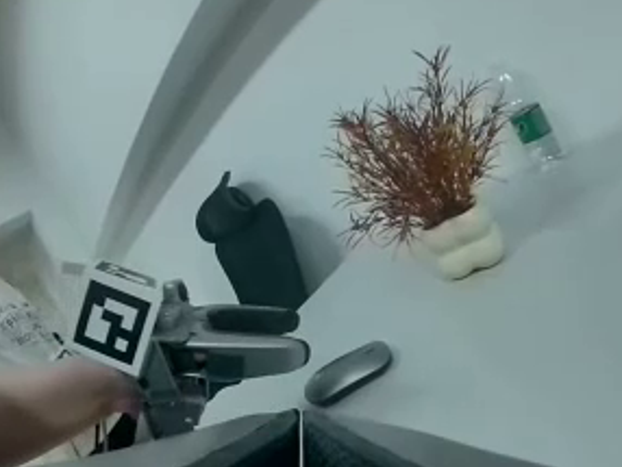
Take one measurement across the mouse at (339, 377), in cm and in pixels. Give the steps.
Actual size: about 11.1 cm
Edge pixels: (304, 399), (390, 347)
Apparent size = sqrt((390 - 304)^2 + (399 - 347)^2) = 100 px
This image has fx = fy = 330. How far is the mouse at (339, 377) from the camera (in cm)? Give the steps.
Distance from the camera = focal length * actual size / apparent size = 330 * 11.1 / 100 = 36.6 cm
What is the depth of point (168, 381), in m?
0.238
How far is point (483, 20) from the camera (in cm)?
50.7
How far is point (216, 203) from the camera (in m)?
1.078
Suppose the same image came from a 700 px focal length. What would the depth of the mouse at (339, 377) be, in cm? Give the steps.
Distance from the camera = focal length * actual size / apparent size = 700 * 11.1 / 100 = 77.7 cm
